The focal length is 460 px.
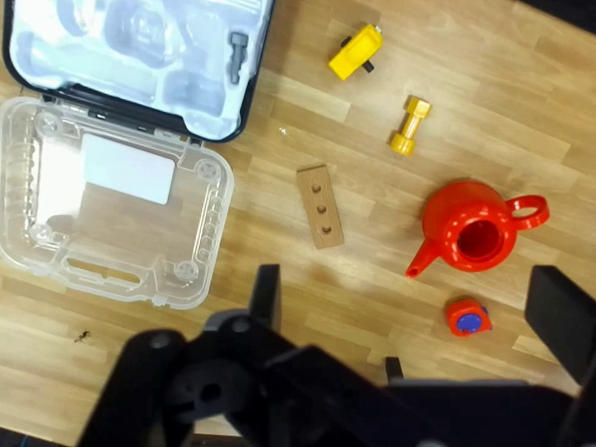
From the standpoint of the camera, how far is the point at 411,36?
533 millimetres

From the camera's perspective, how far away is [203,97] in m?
0.536

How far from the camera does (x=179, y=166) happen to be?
2.015 ft

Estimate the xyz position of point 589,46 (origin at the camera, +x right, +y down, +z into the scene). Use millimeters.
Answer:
(343, -209, 521)

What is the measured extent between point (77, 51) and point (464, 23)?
44.4 cm

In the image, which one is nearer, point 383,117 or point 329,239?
point 383,117

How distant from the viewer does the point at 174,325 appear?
0.722 meters

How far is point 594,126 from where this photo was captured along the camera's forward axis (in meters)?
0.554

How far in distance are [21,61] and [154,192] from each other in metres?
0.209

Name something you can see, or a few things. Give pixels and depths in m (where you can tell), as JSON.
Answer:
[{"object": "clear plastic lid", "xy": [153, 238]}, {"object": "grey bolt", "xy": [237, 57], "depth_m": 0.513}, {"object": "red tape measure", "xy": [465, 318], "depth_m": 0.620}]

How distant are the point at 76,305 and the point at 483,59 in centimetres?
67.6

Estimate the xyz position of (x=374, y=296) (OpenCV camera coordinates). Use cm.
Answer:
(11.2, 10.8, 66.5)

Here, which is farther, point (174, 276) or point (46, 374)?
point (46, 374)

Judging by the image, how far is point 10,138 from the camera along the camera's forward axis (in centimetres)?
59.9

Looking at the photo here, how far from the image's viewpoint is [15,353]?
2.521 ft

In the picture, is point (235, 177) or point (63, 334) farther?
point (63, 334)

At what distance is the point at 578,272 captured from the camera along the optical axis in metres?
0.627

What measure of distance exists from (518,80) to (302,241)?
34.4cm
